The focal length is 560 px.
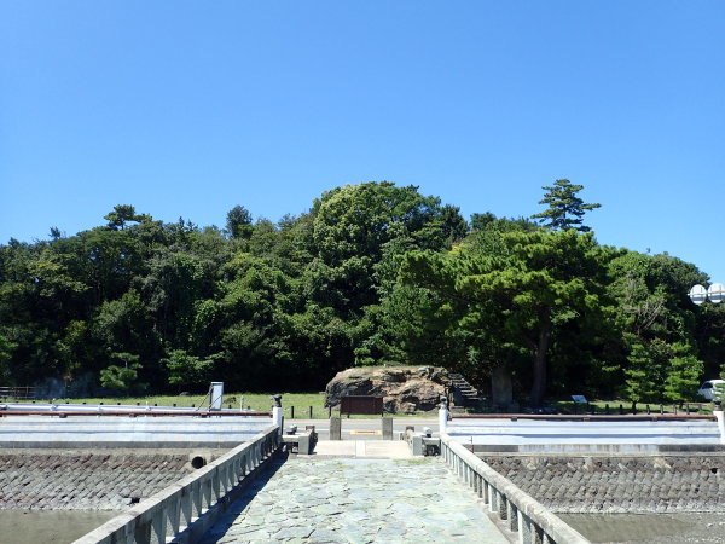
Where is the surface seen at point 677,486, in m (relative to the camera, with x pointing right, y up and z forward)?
(8.82, -6.01, 15.70)

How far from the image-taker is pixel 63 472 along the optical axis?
15.9 m

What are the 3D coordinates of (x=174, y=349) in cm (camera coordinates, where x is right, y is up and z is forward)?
(-1410, -585, 4203)

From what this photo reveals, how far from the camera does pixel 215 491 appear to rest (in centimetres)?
934

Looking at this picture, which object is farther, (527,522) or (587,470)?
(587,470)

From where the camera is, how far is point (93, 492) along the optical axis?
15.6m

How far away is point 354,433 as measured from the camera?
2002cm

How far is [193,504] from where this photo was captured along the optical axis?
835cm

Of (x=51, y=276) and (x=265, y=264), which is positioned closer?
(x=51, y=276)

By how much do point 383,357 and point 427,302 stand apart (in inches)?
333

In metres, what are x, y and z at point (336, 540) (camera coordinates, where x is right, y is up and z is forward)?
(-0.36, -3.72, 7.75)

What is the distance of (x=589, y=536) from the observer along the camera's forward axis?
44.3ft

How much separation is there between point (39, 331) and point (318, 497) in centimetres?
3630

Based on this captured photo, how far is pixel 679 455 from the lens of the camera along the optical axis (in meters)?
16.3

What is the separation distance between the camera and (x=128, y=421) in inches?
659

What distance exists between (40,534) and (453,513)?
1018 centimetres

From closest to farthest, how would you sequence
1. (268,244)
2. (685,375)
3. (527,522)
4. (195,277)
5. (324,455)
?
(527,522)
(324,455)
(685,375)
(195,277)
(268,244)

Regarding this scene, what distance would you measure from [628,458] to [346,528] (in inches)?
436

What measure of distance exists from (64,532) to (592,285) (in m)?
24.3

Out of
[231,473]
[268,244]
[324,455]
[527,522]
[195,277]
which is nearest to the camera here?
[527,522]

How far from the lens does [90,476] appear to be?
15.8m

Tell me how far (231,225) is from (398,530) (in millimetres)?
69667

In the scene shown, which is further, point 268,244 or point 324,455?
point 268,244
